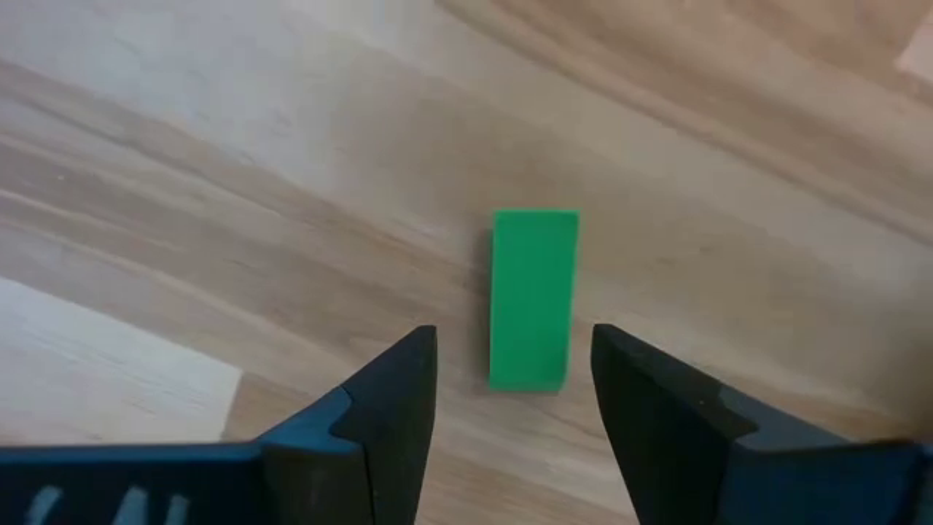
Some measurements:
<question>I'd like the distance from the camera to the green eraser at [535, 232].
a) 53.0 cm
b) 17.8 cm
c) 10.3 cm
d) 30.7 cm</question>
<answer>c</answer>
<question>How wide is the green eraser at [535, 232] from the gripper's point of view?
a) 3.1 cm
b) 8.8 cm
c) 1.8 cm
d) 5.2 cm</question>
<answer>c</answer>
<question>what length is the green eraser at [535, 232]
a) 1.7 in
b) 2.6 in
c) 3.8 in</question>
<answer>a</answer>
